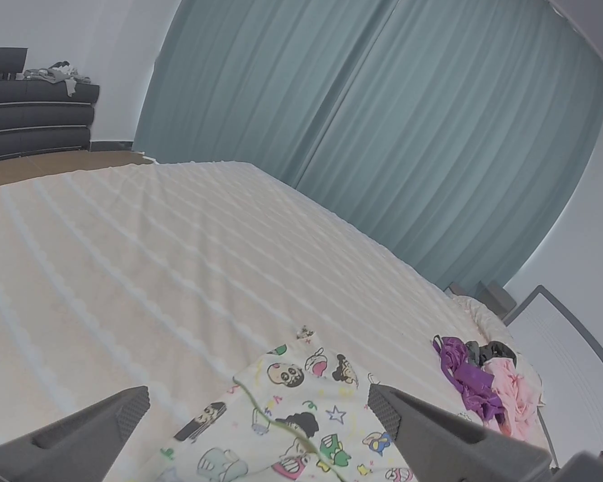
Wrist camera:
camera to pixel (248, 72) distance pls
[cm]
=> approx. 146 centimeters
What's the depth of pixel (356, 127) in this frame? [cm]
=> approx. 146 centimeters
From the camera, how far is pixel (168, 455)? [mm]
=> approx. 130 millimeters
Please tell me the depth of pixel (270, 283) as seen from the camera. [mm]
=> approx. 450 millimeters
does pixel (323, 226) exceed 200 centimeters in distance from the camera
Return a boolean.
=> false
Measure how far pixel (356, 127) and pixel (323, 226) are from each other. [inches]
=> approx. 33 inches
